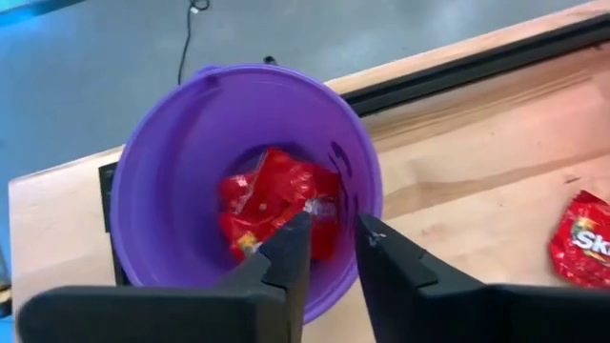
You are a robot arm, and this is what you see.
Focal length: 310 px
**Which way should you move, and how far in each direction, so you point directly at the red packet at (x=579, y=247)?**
right 20.1 centimetres; down 7.9 centimetres

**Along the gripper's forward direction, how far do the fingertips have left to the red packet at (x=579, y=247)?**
10.8 centimetres

